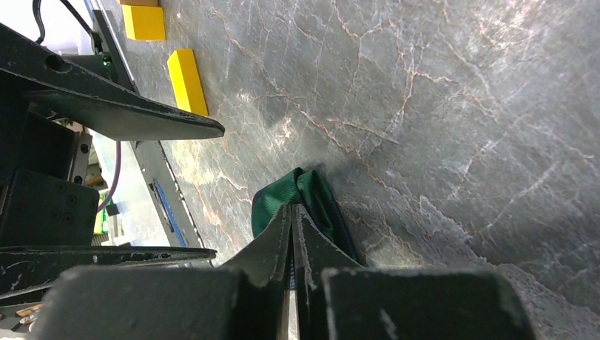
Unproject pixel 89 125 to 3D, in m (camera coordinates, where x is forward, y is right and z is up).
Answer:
(0.172, -0.115, 0.024)

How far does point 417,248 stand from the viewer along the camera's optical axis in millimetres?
118

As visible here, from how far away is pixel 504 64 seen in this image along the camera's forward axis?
0.274 ft

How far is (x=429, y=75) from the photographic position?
3.92 inches

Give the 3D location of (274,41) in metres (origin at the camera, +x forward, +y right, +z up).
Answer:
(0.156, -0.013, 0.062)

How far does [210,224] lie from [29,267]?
17.0 cm

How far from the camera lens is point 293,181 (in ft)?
0.49

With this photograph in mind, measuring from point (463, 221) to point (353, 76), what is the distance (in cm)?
6.4

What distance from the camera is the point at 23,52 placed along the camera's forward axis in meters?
0.13

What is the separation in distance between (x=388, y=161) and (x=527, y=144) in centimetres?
4.4

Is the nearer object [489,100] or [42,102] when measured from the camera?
[489,100]

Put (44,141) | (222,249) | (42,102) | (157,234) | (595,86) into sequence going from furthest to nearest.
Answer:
(157,234)
(222,249)
(44,141)
(42,102)
(595,86)

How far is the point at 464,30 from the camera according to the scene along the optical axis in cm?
8.9

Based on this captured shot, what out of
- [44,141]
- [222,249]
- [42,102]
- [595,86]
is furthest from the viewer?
[222,249]

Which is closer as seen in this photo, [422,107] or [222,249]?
[422,107]

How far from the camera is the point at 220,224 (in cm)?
27.0

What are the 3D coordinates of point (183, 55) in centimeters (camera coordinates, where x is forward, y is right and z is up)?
(22.8, -8.4, 8.2)

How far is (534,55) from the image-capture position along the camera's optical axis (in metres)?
0.08

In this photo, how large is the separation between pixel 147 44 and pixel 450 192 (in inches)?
12.44

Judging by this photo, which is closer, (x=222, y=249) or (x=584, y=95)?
(x=584, y=95)

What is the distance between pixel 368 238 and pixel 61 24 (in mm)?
779

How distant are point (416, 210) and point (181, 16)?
21.7cm

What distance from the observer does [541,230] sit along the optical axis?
3.35 inches
